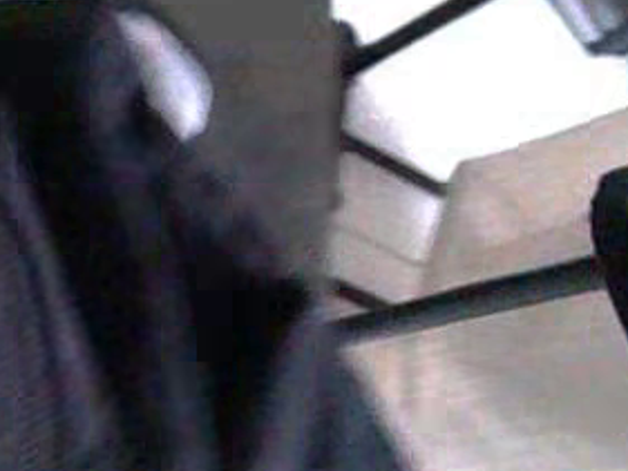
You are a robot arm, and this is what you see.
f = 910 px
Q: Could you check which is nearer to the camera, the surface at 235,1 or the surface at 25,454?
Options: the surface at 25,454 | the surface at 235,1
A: the surface at 25,454
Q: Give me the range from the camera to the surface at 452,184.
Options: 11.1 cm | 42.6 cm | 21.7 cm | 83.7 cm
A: 83.7 cm
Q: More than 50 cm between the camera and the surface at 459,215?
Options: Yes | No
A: Yes
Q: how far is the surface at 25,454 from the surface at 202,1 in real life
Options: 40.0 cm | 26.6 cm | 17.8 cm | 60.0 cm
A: 26.6 cm
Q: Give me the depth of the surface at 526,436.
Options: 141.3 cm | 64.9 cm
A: 64.9 cm
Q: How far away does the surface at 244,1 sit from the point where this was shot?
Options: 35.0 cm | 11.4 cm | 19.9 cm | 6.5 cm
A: 35.0 cm
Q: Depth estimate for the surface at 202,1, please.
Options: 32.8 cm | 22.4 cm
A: 32.8 cm
